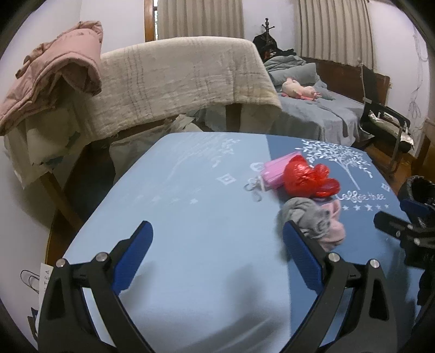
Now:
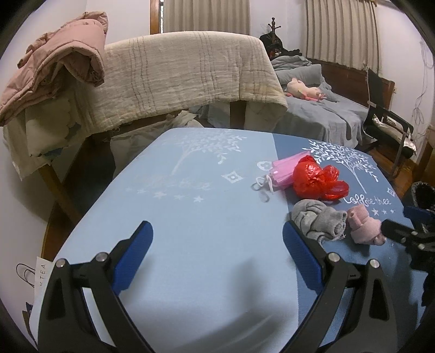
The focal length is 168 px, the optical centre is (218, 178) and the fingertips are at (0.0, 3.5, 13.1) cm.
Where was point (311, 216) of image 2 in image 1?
[299, 213]
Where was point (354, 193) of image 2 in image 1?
[346, 190]
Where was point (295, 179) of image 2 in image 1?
[285, 179]
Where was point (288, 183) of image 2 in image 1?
[279, 183]
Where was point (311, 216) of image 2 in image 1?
[299, 214]
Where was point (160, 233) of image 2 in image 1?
[159, 236]
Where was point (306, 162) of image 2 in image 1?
[295, 162]
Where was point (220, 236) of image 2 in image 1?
[215, 236]
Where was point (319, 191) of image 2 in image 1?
[309, 189]
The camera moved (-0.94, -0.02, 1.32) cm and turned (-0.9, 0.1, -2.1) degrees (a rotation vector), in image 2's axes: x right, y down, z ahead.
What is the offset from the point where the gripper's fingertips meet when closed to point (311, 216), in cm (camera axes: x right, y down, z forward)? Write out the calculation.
In image 1: (299, 213)
Lens distortion: too large to triangulate
Depth ~ 15.1 cm
Right of the camera ~ 9.6 cm
Down from the camera ~ 3.9 cm
Offset = (right, down, depth) - fingertips = (9.6, 3.9, 15.1) - (0.0, 3.5, 13.1) = (9.6, 0.4, 2.0) cm
If I closed now, would that point be between the fingertips? no
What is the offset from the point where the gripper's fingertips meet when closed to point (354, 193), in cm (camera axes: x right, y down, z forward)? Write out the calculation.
In image 1: (346, 190)
Lens distortion: too large to triangulate
Depth ~ 21.7 cm
Right of the camera ~ 23.2 cm
Down from the camera ~ 2.6 cm
Offset = (right, down, depth) - fingertips = (23.2, 2.6, 21.7) - (0.0, 3.5, 13.1) = (23.2, -0.9, 8.6) cm
If I closed now, would that point be between the fingertips? no
